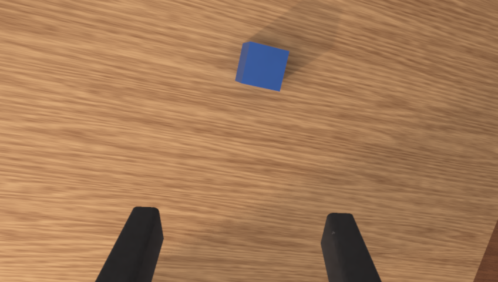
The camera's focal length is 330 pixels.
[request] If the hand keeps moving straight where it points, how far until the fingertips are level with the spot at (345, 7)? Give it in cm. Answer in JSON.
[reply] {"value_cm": 31.4}
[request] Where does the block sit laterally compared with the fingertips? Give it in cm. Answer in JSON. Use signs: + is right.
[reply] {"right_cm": 1.2}
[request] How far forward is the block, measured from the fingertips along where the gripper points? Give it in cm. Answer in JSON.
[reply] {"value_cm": 23.6}
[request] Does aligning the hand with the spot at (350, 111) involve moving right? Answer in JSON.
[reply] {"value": true}
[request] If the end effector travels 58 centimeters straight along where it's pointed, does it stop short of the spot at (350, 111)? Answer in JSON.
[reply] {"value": false}
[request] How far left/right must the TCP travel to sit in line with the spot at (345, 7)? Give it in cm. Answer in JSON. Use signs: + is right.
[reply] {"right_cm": 10.6}
